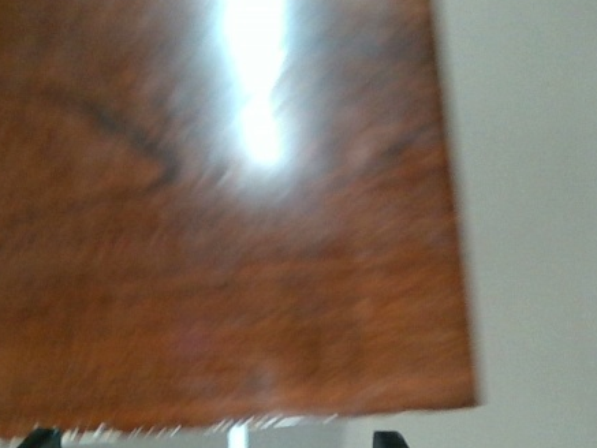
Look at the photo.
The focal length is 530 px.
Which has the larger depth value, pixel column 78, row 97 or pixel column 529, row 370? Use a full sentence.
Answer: Between pixel column 529, row 370 and pixel column 78, row 97, the one that lies farther from the camera is pixel column 529, row 370.
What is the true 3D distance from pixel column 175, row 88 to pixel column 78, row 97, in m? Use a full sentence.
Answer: Going straight from pixel column 175, row 88 to pixel column 78, row 97 covers 0.038 m.
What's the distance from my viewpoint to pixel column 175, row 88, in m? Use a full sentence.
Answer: The depth of pixel column 175, row 88 is 0.208 m.
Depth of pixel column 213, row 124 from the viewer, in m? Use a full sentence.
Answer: The camera sees pixel column 213, row 124 at a depth of 0.208 m.
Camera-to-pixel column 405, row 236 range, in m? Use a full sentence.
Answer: The camera depth at pixel column 405, row 236 is 0.212 m.
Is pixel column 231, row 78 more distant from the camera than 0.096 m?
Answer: Yes
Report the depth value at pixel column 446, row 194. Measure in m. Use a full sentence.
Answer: From where the picture was taken, pixel column 446, row 194 is about 0.219 m away.
